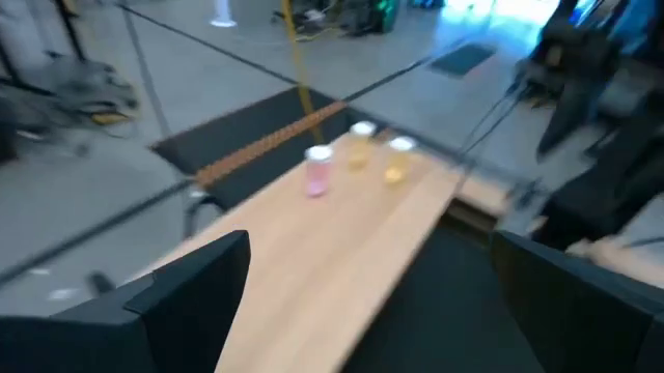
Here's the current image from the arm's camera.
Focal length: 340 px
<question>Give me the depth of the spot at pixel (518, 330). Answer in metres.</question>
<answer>0.476 metres</answer>
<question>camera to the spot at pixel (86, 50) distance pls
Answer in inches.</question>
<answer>117.7 inches</answer>
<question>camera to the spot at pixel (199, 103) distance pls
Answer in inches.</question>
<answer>102.9 inches</answer>
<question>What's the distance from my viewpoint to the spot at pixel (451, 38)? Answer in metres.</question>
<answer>4.660 metres</answer>
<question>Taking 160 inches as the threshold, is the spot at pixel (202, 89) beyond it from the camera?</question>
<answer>nope</answer>
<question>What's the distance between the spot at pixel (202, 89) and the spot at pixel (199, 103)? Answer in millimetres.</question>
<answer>239 millimetres</answer>
